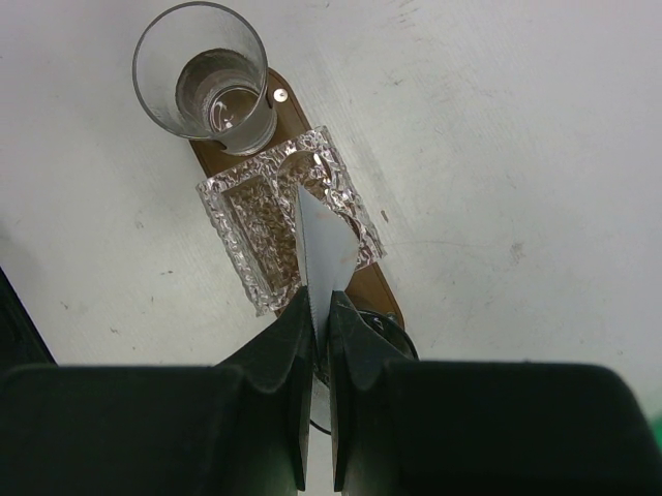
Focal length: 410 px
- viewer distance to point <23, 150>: 382 mm
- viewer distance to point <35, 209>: 384 mm
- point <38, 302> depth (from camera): 388 mm
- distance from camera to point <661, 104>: 375 mm
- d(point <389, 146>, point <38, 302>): 367 mm
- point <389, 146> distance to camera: 379 mm
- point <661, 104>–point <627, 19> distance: 85 mm
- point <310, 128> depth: 356 mm
